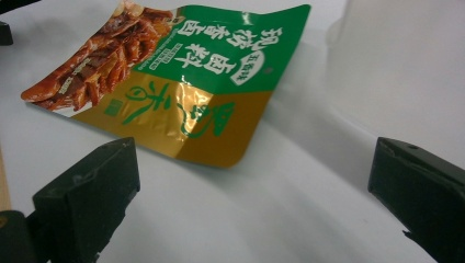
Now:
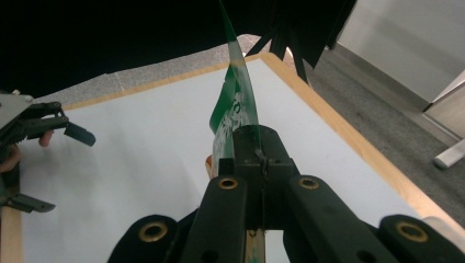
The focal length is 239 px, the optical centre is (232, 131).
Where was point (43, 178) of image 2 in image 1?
[12, 53]
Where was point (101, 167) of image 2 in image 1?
[79, 30]
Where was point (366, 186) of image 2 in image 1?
out of view
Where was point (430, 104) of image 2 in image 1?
out of view
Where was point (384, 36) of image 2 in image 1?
out of view
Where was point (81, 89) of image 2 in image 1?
hidden
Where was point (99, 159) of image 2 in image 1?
[76, 25]
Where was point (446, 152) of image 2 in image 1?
out of view
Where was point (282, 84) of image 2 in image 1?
out of view
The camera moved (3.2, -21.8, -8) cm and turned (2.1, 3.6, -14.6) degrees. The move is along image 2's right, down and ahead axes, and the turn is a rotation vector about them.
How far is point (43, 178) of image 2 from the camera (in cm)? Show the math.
Same point in image 1: (12, 53)
Lens distortion: small
Corrected for the turn = (12, 53) rotated by (-2.1, -3.6, 14.6) degrees = (14, 1)
Parallax in y = 1 − 178 = -177 px
Pixels from centre = 1 − 131 = -130 px
Depth = (focal length × move down − pixels from centre × move ahead) ÷ parallax = (239 × (-21.8) − (-130) × (-8)) ÷ (-177) = (-5210.2 − 1040) ÷ (-177) = -6250.2 ÷ (-177) = 35.3 cm
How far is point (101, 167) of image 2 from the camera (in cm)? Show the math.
Same point in image 1: (79, 30)
Lens distortion: small
Corrected for the turn = (79, 30) rotated by (-2.1, -3.6, 14.6) degrees = (91, -1)
Parallax in y = -1 − 167 = -168 px
Pixels from centre = -1 − 131 = -132 px
Depth = (focal length × move down − pixels from centre × move ahead) ÷ parallax = (239 × (-21.8) − (-132) × (-8)) ÷ (-168) = (-5210.2 − 1056) ÷ (-168) = -6266.2 ÷ (-168) = 37.3 cm
